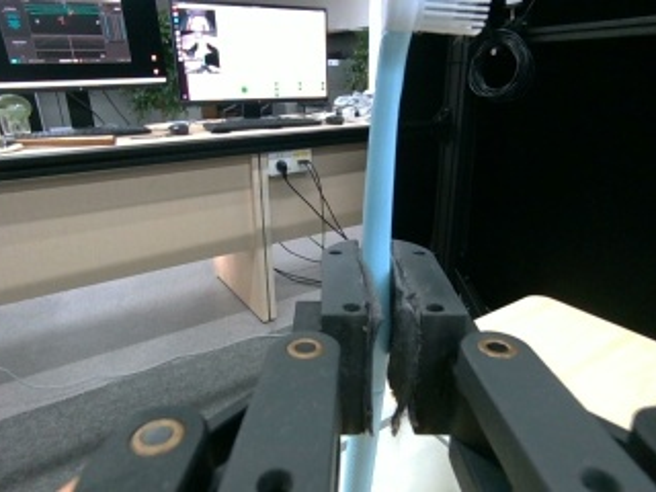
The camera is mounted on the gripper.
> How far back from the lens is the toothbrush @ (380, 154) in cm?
about 9 centimetres
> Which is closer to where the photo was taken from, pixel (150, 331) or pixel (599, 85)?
pixel (599, 85)
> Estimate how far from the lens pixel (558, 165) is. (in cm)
about 116 centimetres
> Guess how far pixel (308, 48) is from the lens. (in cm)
about 183 centimetres
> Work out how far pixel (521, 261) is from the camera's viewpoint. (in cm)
about 132 centimetres
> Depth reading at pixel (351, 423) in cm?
about 8 centimetres
